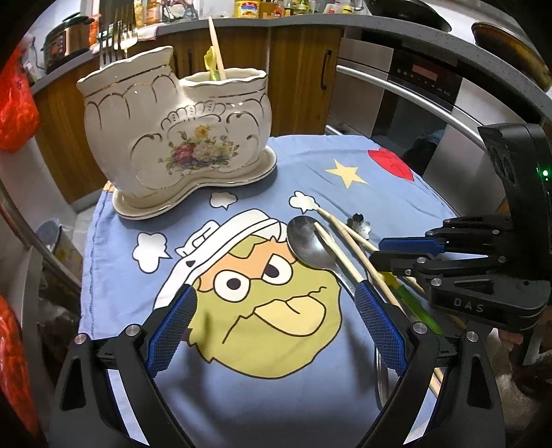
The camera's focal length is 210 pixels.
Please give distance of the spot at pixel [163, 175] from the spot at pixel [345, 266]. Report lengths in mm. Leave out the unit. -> 167
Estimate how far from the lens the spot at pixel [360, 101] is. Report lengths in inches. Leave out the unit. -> 19.8
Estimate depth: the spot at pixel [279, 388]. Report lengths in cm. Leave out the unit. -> 10.6
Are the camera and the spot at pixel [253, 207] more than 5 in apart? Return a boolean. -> True
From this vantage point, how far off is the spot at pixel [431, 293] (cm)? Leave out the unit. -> 10.0
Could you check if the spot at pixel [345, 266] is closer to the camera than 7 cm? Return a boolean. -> False
